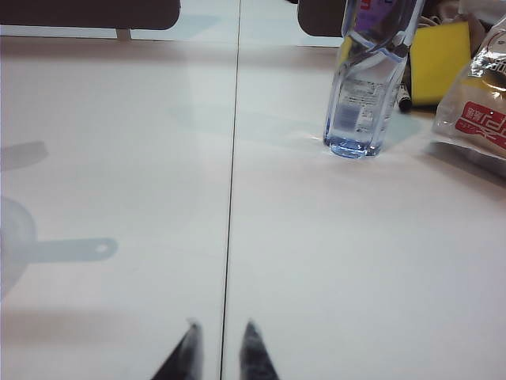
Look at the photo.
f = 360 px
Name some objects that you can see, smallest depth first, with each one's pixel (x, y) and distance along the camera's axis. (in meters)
1. clear plastic bottle: [378, 34], 0.298 m
2. plastic snack bag: [471, 116], 0.344 m
3. yellow sponge: [439, 53], 0.447 m
4. black marker: [404, 100], 0.458 m

